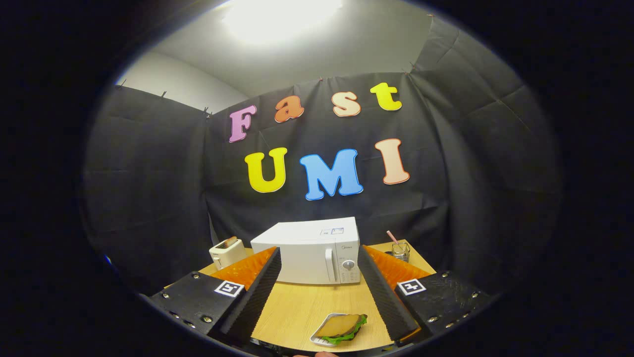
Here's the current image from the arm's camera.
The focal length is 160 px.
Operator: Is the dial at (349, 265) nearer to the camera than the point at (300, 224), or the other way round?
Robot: The dial at (349, 265).
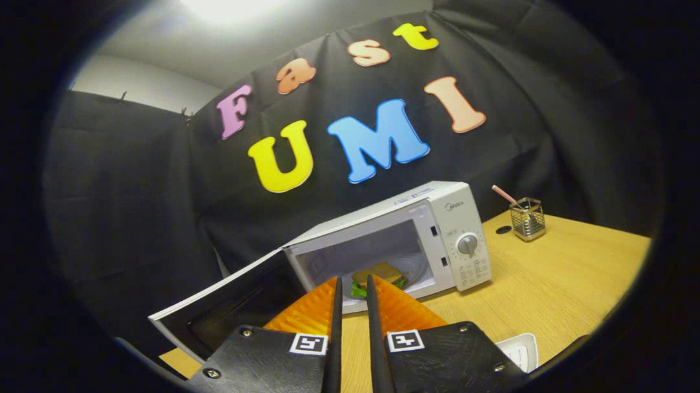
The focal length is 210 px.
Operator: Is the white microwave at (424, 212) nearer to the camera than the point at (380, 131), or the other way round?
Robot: The white microwave at (424, 212).
